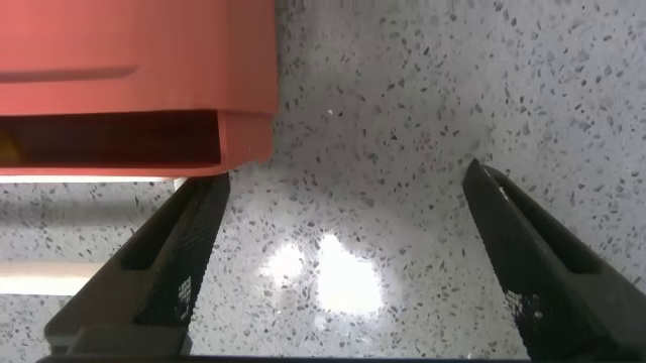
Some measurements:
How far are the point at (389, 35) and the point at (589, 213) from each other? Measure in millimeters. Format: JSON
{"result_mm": 124}

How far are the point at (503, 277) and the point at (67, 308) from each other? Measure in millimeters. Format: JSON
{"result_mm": 113}

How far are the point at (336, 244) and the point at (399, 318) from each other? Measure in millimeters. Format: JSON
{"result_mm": 51}

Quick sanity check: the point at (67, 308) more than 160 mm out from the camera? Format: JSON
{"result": false}

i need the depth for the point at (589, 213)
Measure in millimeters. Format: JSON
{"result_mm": 150}

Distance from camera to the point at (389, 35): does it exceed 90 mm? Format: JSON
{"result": true}

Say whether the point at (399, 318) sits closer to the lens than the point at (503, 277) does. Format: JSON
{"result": false}

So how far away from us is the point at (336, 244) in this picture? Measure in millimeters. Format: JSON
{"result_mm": 164}

